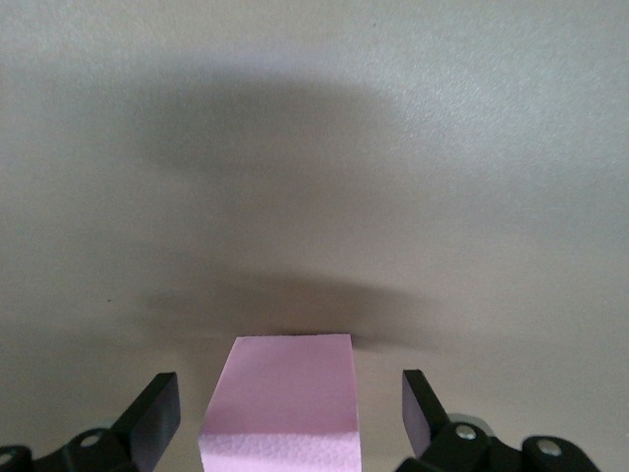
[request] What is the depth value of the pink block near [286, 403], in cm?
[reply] 14.1 centimetres
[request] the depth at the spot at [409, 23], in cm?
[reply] 13.9 centimetres
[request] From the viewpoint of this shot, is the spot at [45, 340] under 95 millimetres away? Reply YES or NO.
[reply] NO
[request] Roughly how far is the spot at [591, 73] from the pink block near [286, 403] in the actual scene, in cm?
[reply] 16.6 centimetres
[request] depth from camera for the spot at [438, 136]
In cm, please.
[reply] 15.2 centimetres
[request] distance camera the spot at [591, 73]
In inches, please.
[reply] 5.5 inches
